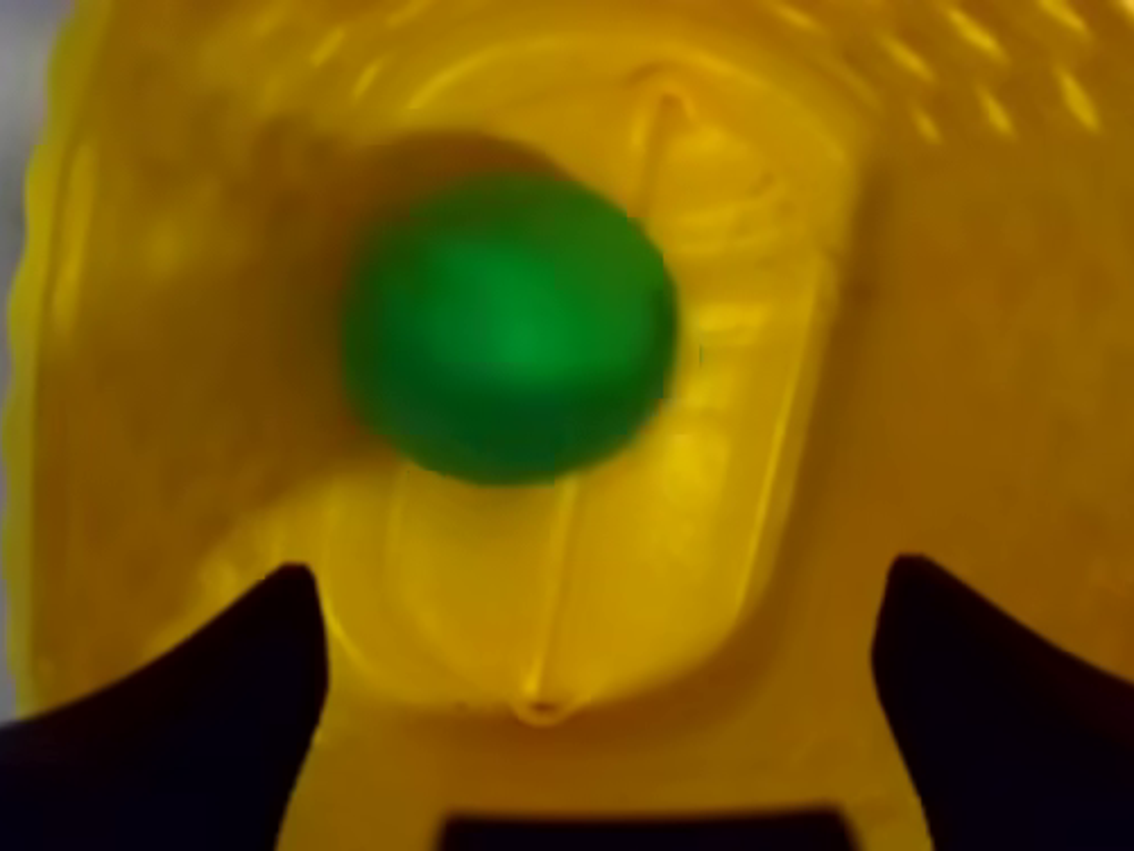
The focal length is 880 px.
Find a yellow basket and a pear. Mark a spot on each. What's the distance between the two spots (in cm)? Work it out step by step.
Yellow basket: at (1053, 340), depth ~ 15.8 cm
Pear: at (510, 329), depth ~ 15.2 cm
Difference across the image ~ 10.7 cm
Depth difference = 15.8 - 15.2 = 0.6 cm
Straight-line distance = sqrt(difference across the image**2 + depth difference**2) = sqrt(10.7**2 + 0.6**2) = 10.7 cm
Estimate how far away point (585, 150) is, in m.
0.193
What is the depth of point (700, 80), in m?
0.191
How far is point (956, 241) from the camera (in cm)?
18.3
